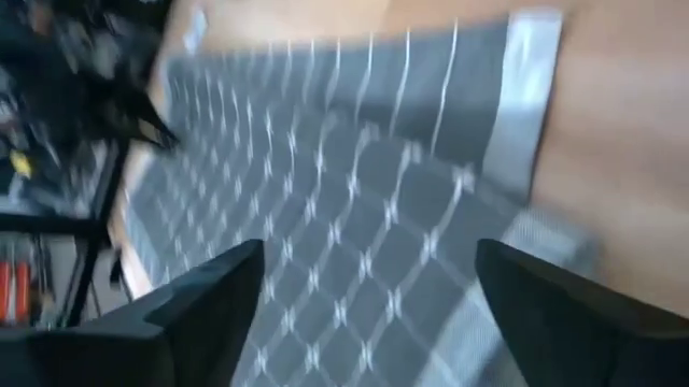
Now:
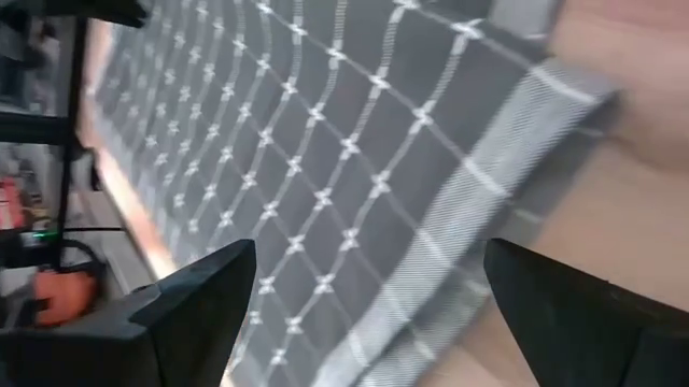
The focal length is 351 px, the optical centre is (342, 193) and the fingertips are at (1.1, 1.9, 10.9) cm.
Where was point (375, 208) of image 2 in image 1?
[389, 329]
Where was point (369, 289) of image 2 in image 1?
out of view
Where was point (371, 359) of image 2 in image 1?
out of view
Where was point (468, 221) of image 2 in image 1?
[475, 351]
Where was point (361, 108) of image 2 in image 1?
[374, 234]
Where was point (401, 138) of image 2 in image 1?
[411, 263]
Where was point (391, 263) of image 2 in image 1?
[407, 383]
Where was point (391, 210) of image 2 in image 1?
[405, 331]
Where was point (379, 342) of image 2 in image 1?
out of view
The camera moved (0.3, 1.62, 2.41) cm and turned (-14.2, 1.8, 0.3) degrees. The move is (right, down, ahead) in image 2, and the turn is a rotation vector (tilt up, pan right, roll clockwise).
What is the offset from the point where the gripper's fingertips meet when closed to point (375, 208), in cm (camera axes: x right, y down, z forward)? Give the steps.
In image 1: (389, 329)
Lens distortion: small
With the camera's turn undone = (389, 329) rotated by (14.2, -1.8, -0.3) degrees = (376, 235)
Parallax in y = 235 - 208 = 27 px
Pixels from centre = 235 - 193 = 42 px
Depth = (focal length × move down - pixels from centre × move ahead) / parallax = (351 × 1.62 - 42 × 2.41) / 27 = (568.62 - 101.22) / 27 = 467.4 / 27 = 17.3 cm
Right of the camera = (x - centre x) × depth / focal length = (375 - 342) × 17.3 / 351 = 1.6 cm
Down from the camera = (y - centre y) × depth / focal length = (208 - 193) × 17.3 / 351 = 0.7 cm
From the fingertips = (right, down, depth) - fingertips = (1.6, 0.7, 17.3) - (1.1, 1.9, 10.9) = (0.5, -1.2, 6.4) cm
Between the fingers? no
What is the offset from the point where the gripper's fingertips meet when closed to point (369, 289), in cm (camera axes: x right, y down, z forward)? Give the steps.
In image 1: out of view, so can't triangulate
Depth ≈ 17.0 cm
Right of the camera = (x - centre x) × depth / focal length = (369 - 342) × 17.0 / 351 = 1.3 cm
Down from the camera = (y - centre y) × depth / focal length = (289 - 193) × 17.0 / 351 = 4.6 cm
From the fingertips = (right, down, depth) - fingertips = (1.3, 4.6, 17.0) - (1.1, 1.9, 10.9) = (0.2, 2.7, 6.1) cm
Between the fingers? no
